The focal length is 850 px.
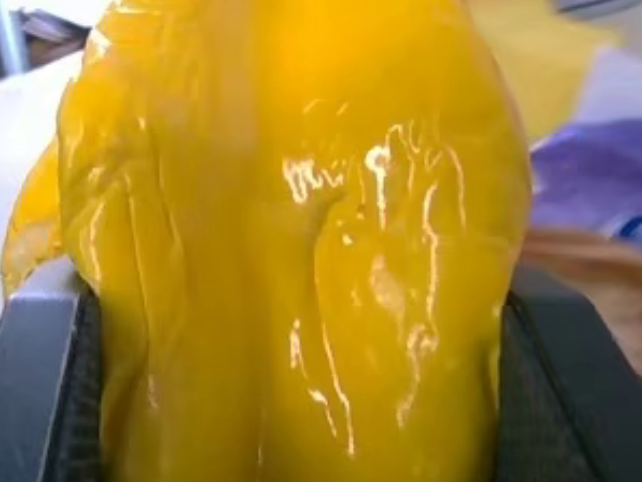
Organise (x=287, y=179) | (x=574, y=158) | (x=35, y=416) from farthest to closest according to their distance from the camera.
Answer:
(x=574, y=158) → (x=287, y=179) → (x=35, y=416)

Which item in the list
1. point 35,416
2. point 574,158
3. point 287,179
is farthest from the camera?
point 574,158

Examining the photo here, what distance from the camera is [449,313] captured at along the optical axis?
79 mm

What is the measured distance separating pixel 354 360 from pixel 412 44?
3.5 cm

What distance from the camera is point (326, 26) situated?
0.094 metres

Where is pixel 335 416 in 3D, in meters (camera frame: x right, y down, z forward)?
(0.001, 0.015, 0.075)

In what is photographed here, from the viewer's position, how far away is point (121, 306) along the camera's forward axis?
7.7 centimetres

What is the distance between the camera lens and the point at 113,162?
8.3cm

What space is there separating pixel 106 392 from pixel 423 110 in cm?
4.1

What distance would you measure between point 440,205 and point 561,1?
57.9 centimetres

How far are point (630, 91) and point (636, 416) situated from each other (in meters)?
0.298

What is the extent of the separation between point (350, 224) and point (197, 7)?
0.032 meters

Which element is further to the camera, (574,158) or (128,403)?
(574,158)

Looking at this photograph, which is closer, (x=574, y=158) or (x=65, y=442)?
(x=65, y=442)

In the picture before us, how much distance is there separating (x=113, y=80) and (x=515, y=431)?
52 millimetres

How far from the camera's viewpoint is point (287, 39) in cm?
9.4

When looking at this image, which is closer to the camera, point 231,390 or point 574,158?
point 231,390

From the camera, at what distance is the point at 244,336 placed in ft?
0.257

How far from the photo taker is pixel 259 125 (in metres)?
0.088

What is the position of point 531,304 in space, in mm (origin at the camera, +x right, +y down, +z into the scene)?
(19, 6, 82)

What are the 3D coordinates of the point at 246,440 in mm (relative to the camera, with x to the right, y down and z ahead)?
(-7, 18, 76)

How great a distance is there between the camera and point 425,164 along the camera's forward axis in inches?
3.32

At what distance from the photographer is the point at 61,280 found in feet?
0.262
